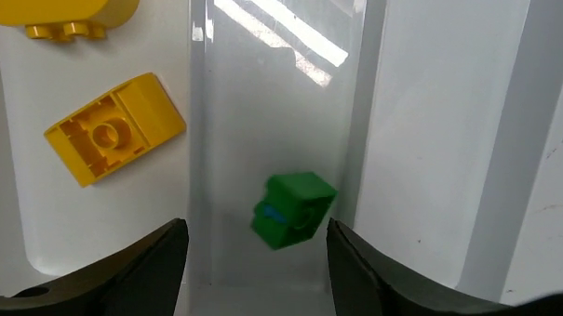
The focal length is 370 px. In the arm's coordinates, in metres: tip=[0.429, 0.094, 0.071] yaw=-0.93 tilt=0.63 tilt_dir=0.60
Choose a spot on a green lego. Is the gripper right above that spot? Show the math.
Green lego: pixel (292, 208)
Spot straight below the gripper: (257, 212)
Gap right in the image: about 0.016 m
Gap up in the image: about 0.004 m
Image right, in the arm's axes = (cos(yaw), sin(yaw)) = (cos(-0.93), sin(-0.93)) = (0.598, -0.802)
Image up, in the arm's axes = (-sin(yaw), cos(yaw)) = (0.802, 0.598)
Move = gap right * image right + gap up * image up = 0.016 * (0.598, -0.802) + 0.004 * (0.802, 0.598) = (0.013, -0.010) m
New position = tip + move = (0.429, 0.094) + (0.013, -0.010) = (0.442, 0.084) m
Distance to move = sqrt(0.013^2 + (-0.010)^2) = 0.016 m
Lined up (within 0.02 m)? 0.016 < 0.02, so yes
